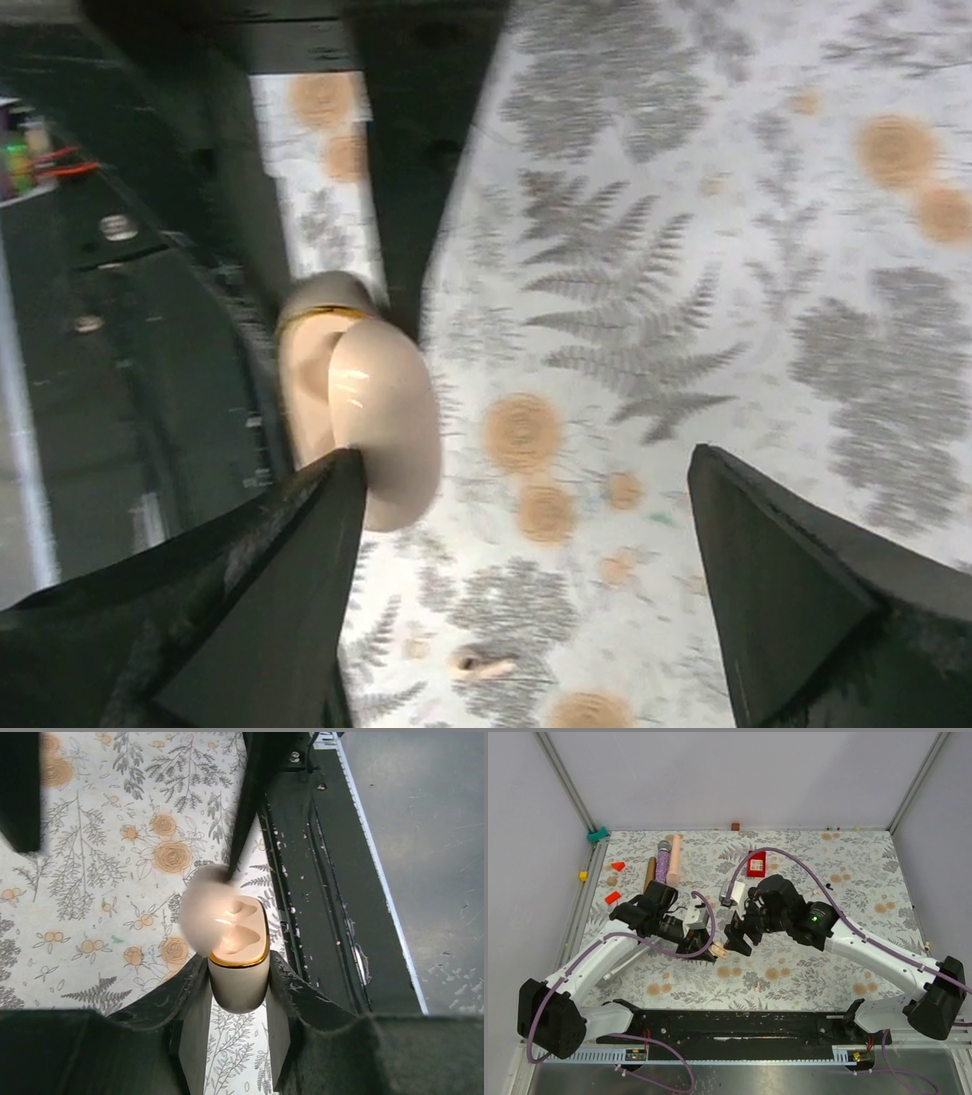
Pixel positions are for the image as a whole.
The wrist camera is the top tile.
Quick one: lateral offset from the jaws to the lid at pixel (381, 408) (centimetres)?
My estimate is 2.9cm left.
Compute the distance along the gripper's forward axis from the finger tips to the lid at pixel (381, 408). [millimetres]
Approx. 7mm.
